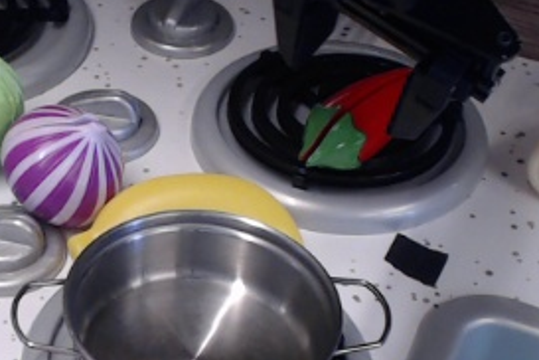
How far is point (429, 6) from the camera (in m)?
0.418
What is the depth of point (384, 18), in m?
0.439
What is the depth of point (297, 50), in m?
0.480
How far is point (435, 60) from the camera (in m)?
0.426
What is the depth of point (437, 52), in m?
0.432
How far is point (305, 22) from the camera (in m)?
0.466
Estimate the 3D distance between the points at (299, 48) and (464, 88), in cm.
7.3
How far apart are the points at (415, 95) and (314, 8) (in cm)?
5.6
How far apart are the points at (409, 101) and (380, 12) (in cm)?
3.5
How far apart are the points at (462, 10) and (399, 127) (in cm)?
6.0
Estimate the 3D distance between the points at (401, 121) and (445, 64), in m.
0.040
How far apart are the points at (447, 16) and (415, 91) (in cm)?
3.3
